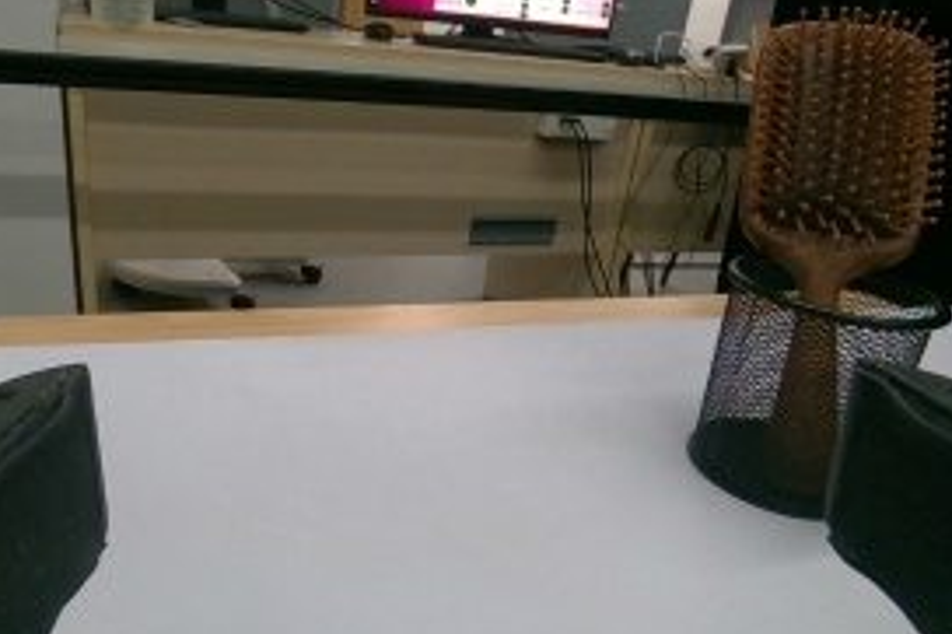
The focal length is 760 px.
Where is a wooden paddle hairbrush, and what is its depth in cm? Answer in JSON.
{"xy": [841, 183], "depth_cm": 35.9}
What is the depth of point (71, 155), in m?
1.331
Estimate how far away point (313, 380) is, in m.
0.421
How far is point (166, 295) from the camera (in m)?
2.038
